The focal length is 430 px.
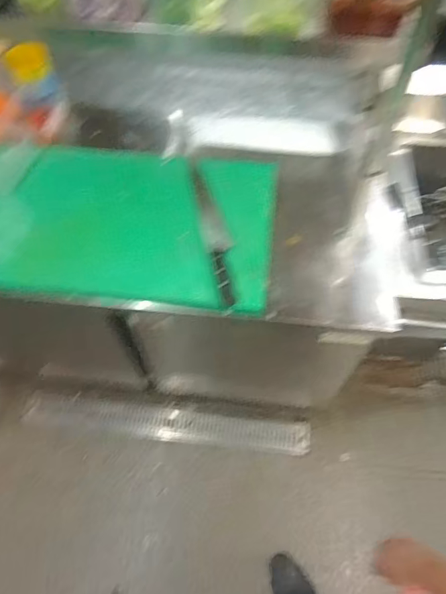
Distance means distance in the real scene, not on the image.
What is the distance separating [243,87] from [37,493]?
52.21 inches

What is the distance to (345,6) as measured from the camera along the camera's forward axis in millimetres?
752

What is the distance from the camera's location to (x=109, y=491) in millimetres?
1375

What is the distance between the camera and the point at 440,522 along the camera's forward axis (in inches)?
53.99

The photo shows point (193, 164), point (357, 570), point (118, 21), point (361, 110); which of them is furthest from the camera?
point (357, 570)

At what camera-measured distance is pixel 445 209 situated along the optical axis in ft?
3.663

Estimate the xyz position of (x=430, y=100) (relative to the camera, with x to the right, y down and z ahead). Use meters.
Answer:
(0.619, -0.587, 1.232)

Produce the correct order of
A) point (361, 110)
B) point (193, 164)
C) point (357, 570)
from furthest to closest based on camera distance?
point (357, 570) > point (361, 110) > point (193, 164)

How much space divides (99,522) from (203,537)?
0.317 meters

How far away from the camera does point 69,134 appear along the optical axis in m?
1.090

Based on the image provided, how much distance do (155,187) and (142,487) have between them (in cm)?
94.9

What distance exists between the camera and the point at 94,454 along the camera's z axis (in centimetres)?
140.4

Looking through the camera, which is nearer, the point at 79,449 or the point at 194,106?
the point at 194,106

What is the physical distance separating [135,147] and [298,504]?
1.174 metres

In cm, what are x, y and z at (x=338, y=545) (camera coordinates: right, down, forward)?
(34.5, 73.8, 132.1)

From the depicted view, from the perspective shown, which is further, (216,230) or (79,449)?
(79,449)

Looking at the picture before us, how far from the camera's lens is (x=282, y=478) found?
1.393 metres

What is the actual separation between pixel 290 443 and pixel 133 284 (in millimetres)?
863

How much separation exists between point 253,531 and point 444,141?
4.075ft

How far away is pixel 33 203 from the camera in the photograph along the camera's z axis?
942 millimetres

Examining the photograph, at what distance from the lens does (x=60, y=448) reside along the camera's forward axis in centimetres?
138.3

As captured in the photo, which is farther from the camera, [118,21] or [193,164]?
[193,164]

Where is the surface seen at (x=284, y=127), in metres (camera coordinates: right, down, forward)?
(0.169, -0.473, 1.160)
